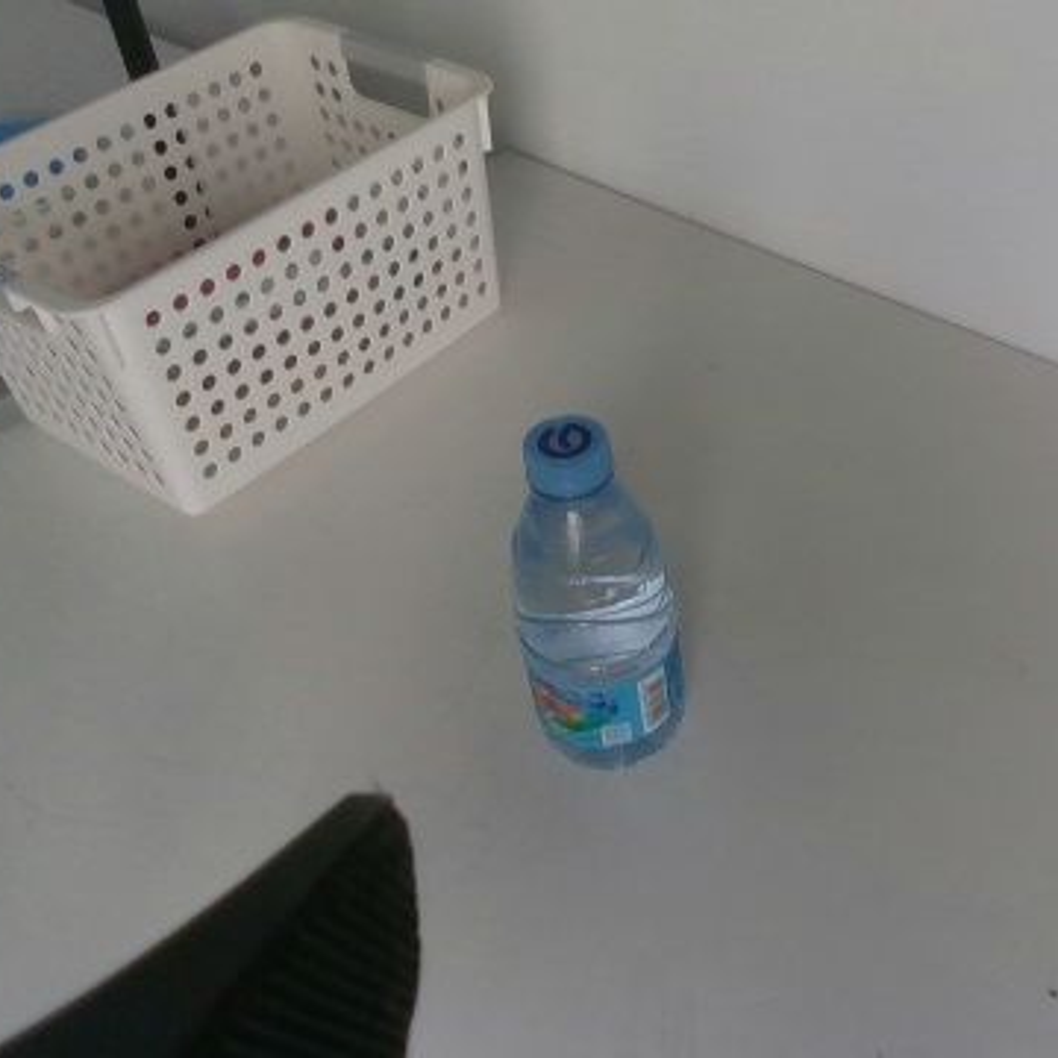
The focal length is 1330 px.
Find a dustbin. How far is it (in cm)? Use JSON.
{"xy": [210, 251], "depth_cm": 60.4}
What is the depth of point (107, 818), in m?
0.570
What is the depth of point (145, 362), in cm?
60.7
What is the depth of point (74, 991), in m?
0.512
